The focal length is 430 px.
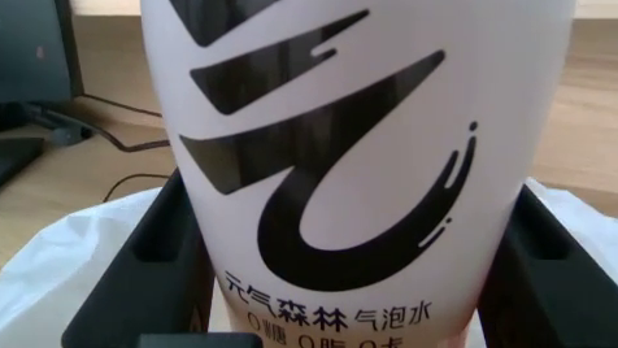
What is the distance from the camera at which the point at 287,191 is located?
2.59 inches

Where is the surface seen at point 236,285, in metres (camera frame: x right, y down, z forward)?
(-0.014, 0.021, 0.083)

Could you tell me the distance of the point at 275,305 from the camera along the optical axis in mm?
80

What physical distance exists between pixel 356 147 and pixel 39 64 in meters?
0.348

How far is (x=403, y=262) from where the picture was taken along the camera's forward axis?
7.3 cm

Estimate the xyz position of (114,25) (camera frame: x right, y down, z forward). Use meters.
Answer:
(-0.204, -0.156, 0.434)

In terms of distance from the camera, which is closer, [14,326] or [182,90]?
[182,90]

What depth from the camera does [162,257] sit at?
8.6 cm

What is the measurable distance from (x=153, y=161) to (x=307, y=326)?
0.401m

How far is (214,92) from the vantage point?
0.199ft

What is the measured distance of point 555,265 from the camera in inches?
3.13

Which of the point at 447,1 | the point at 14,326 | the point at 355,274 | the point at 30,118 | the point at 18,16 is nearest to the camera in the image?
the point at 447,1

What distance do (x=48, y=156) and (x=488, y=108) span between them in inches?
20.38

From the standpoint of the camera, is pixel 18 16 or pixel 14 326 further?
pixel 18 16

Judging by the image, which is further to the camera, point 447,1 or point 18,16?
point 18,16

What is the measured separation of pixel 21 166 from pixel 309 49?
491 millimetres

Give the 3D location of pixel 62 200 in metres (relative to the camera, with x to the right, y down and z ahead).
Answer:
(-0.231, 0.025, 0.396)

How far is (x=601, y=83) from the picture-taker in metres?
0.302

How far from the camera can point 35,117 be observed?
19.96 inches

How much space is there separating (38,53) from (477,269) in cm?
35.6

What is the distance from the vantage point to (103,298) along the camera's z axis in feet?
0.239

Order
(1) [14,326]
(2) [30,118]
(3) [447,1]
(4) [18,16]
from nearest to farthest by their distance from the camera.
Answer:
(3) [447,1]
(1) [14,326]
(4) [18,16]
(2) [30,118]

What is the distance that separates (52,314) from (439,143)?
111 millimetres
